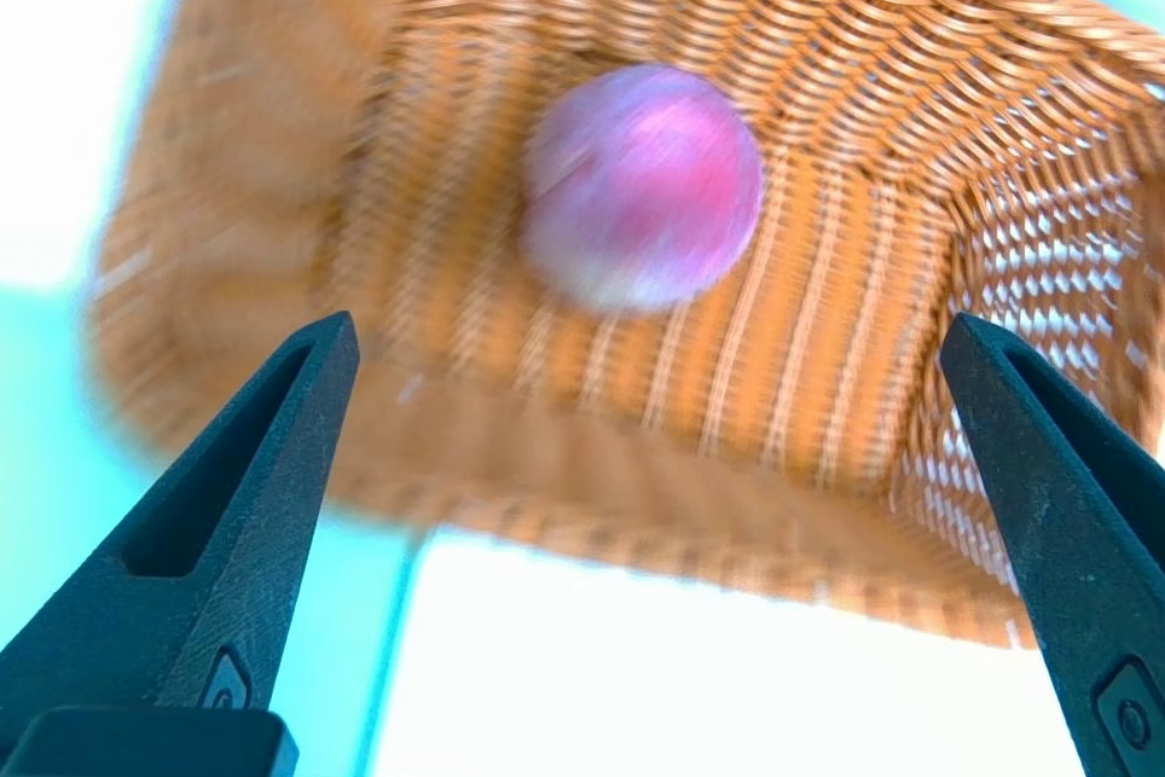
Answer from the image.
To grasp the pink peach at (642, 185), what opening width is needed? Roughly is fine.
71 millimetres
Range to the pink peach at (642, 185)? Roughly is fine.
219 millimetres
